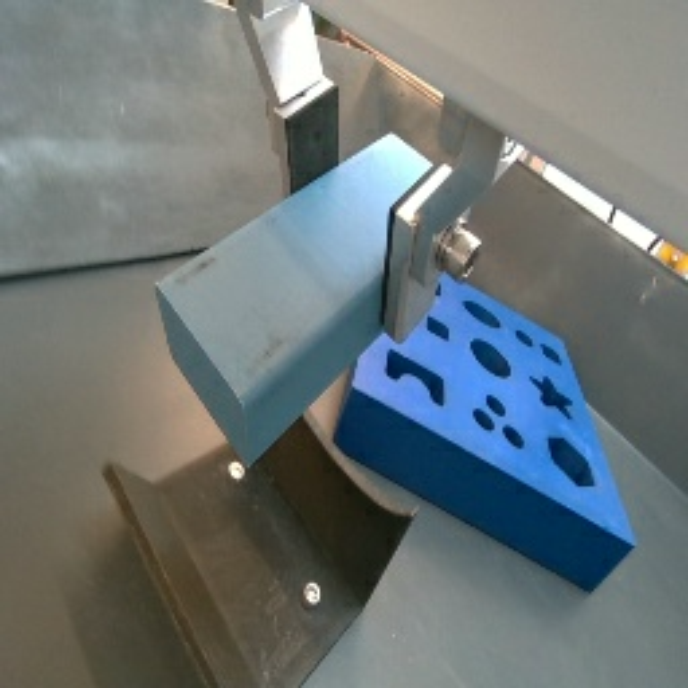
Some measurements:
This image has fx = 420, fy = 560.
(1) Work out how far the spot at pixel (235,640) is from the spot at pixel (581,643).
[1] 12 cm
[2] 51 cm
[3] 25 cm
[4] 105 cm
Solution: 3
(2) Which is the closer of the two, the spot at pixel (305,73) or the spot at pixel (38,471)?
[1] the spot at pixel (305,73)
[2] the spot at pixel (38,471)
Solution: 1
(3) Estimate how far from the lens the spot at pixel (595,76) is.
[1] 6 cm
[2] 3 cm
[3] 23 cm
[4] 12 cm
Solution: 1
(4) So how far away from us is the spot at pixel (235,640) in this picture?
[1] 21 cm
[2] 30 cm
Solution: 1
(5) What's the z-distance of the spot at pixel (581,643) from the camera?
[1] 53 cm
[2] 95 cm
[3] 30 cm
[4] 167 cm
Solution: 3
(6) farther from camera: the spot at pixel (434,224) than the spot at pixel (396,149)?
[1] Yes
[2] No
Solution: 2
